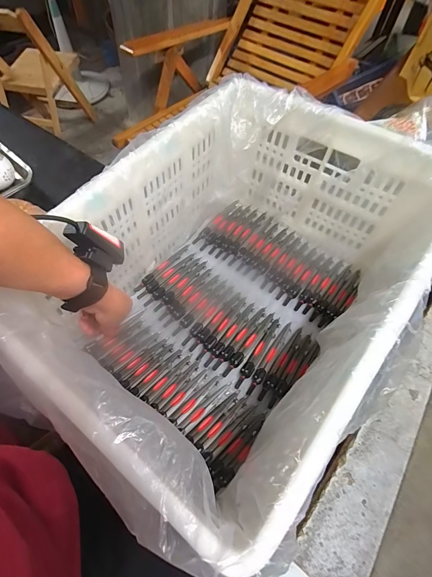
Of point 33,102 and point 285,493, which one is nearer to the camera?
point 285,493

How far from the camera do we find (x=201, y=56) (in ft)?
4.402

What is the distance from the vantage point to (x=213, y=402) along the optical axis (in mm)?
411

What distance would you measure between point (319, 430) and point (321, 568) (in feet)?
0.436

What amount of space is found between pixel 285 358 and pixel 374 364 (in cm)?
20.8

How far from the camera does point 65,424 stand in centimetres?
21.1

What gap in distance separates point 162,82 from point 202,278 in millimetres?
935

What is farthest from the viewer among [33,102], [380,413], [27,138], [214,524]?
[33,102]

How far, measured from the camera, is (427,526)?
27.7 centimetres

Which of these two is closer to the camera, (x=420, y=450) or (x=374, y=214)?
(x=420, y=450)

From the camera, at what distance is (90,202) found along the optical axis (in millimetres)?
353

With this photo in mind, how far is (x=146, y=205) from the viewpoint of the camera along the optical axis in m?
0.446

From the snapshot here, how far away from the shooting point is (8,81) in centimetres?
132.9

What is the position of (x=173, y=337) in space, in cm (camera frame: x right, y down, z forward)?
(-6.9, 7.9, 46.3)

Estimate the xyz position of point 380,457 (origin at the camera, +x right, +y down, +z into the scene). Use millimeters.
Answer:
(154, 165, 306)

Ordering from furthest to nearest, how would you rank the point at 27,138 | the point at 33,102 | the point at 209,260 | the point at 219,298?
the point at 33,102 → the point at 27,138 → the point at 209,260 → the point at 219,298

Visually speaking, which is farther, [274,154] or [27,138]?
[27,138]

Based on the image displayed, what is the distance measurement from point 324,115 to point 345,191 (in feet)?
0.352

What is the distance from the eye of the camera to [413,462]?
30.8 cm

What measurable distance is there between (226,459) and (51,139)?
31.81 inches

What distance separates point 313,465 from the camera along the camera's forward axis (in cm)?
21.4

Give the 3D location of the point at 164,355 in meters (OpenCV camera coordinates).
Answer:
(-0.081, 0.102, 0.445)

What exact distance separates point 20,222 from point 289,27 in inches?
51.11
